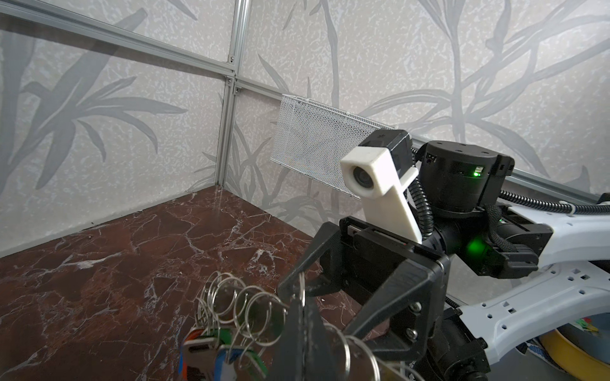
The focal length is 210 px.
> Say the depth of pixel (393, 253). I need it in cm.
Along the camera's viewing axis, pixel (393, 253) is 16.3 cm out.
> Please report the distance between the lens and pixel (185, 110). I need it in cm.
Looking through the camera, pixel (185, 110) is about 64.4 cm away.
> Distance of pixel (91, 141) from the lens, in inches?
Pixel (91, 141) appears at a camera distance of 18.6 in.
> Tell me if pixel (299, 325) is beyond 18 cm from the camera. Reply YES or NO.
NO
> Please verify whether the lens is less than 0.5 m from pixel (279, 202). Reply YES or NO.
NO
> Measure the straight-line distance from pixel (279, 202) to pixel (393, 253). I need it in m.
The 3D distance between pixel (279, 202) and pixel (393, 253) comes to 0.662 m.
